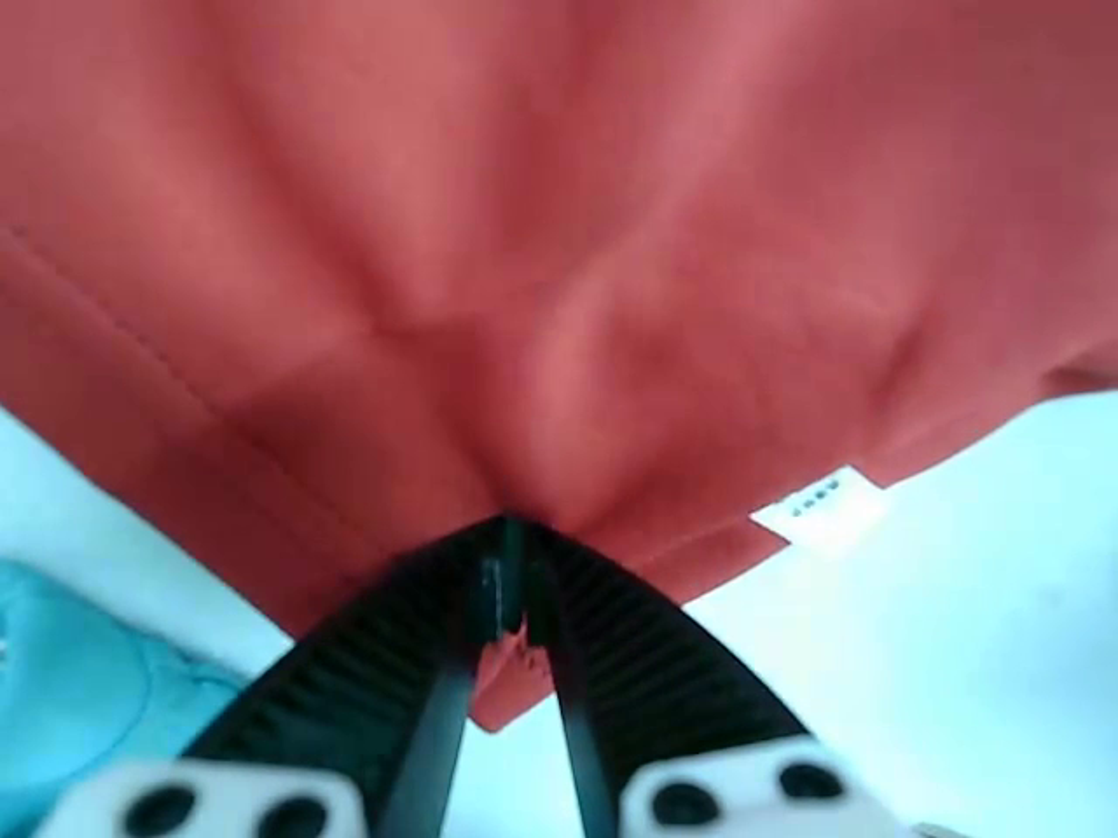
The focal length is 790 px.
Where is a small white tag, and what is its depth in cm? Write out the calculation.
Position in the image: (816, 510)
Endpoints: (786, 539), (880, 490)
Size in pixels = sqrt((880 - 786)**2 + (539 - 490)**2) = 106 px
True size ~ 1.5 cm
Distance from the camera = focal length * true size / size in pixels = 790 * 1.5 / 106 = 11.2 cm
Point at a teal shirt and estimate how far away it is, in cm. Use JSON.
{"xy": [79, 690], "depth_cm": 11.3}
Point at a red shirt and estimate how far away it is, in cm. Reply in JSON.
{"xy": [577, 262], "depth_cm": 10.9}
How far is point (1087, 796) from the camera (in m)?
0.162
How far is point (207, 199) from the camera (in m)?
0.101
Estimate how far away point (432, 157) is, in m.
0.101
